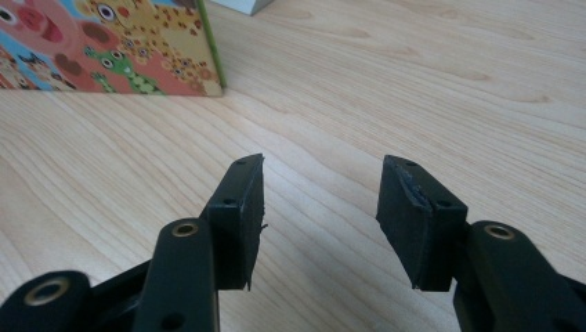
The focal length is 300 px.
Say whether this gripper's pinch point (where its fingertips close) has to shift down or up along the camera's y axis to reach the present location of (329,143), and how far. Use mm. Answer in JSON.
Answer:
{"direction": "up", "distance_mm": 19}

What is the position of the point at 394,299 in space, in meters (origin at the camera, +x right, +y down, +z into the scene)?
(0.041, 0.054, 0.121)

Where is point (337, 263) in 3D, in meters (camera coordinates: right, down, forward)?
(0.020, 0.042, 0.130)

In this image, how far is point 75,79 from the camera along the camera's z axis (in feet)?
0.624

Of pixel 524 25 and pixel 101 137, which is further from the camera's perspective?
pixel 524 25

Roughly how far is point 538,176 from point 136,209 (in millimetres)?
200

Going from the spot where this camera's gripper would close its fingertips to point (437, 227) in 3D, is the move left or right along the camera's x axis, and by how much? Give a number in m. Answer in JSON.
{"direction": "right", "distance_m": 0.025}

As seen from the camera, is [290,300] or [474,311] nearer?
[474,311]

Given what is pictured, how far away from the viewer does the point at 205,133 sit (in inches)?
6.86

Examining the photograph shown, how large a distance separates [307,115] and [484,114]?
10.2 centimetres

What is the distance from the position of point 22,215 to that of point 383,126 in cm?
19.4

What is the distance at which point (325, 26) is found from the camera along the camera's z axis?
0.745 feet

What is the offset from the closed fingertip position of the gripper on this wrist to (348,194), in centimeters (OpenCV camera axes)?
(1.9, 0.8, 3.5)

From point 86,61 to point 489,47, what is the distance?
261 mm

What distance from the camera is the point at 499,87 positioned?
0.182 m

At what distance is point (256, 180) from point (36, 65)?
187 millimetres

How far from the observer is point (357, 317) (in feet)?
0.386

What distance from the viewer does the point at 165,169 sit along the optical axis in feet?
0.531

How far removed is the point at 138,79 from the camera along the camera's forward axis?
7.29 inches

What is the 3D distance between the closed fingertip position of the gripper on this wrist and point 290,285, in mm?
47

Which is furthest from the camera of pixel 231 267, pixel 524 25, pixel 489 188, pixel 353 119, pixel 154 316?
pixel 524 25

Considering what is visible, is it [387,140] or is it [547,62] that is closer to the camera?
[387,140]

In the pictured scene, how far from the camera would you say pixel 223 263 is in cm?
7.5

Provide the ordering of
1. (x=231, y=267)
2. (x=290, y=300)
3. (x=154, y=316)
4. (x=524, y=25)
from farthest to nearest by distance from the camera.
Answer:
(x=524, y=25) > (x=290, y=300) > (x=231, y=267) > (x=154, y=316)

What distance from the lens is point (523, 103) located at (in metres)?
0.174

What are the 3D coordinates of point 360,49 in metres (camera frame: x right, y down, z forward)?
(0.047, -0.082, 0.210)

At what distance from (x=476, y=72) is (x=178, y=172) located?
0.629 ft
